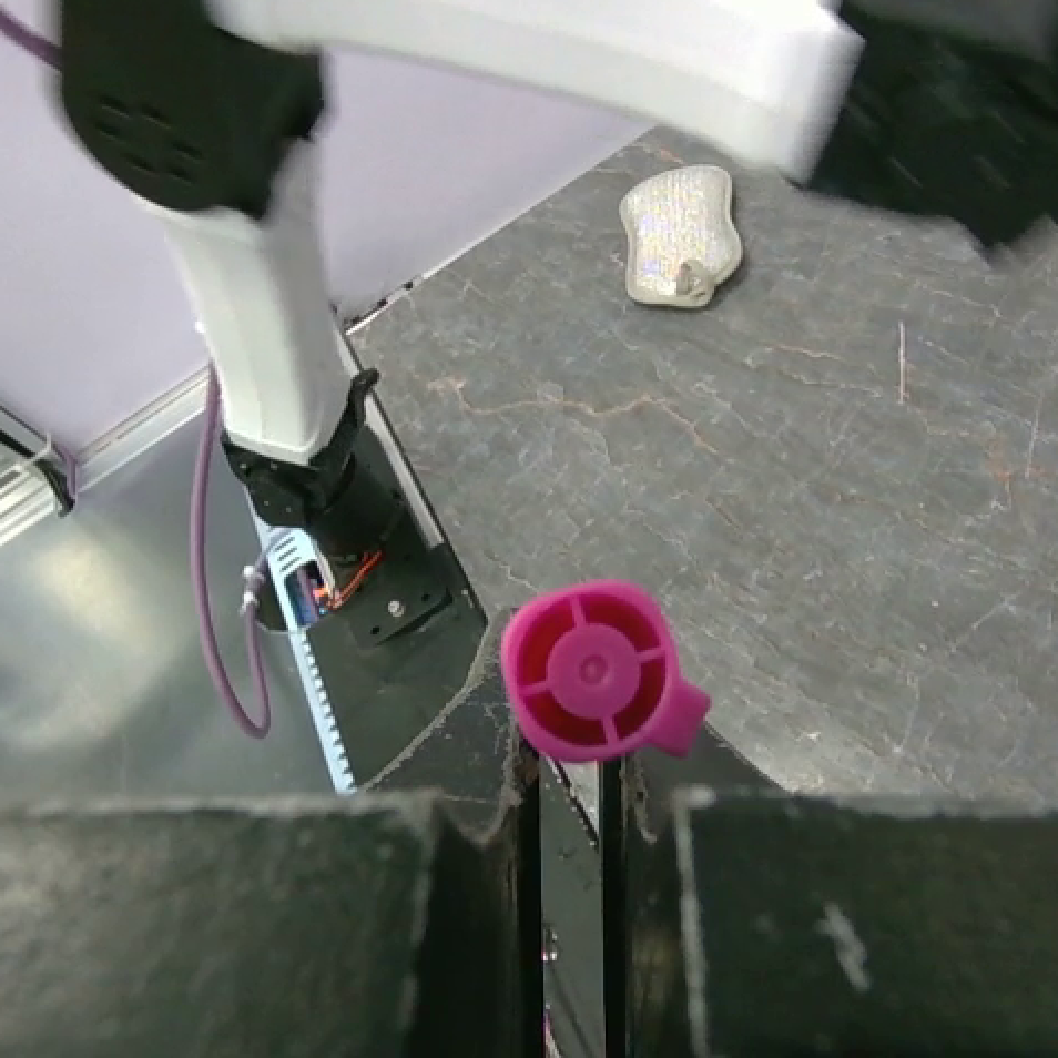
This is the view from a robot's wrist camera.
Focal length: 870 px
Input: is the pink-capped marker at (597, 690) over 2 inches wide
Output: No
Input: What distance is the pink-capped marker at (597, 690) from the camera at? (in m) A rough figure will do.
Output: Approximately 0.09 metres
